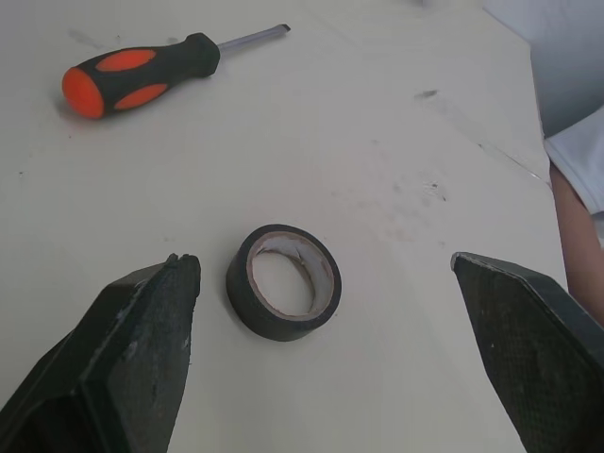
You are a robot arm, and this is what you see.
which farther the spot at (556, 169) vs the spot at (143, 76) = The spot at (556, 169)
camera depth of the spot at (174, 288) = 80 millimetres
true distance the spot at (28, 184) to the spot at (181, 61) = 99 millimetres
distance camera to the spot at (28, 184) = 151 millimetres
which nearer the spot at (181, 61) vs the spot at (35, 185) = The spot at (35, 185)
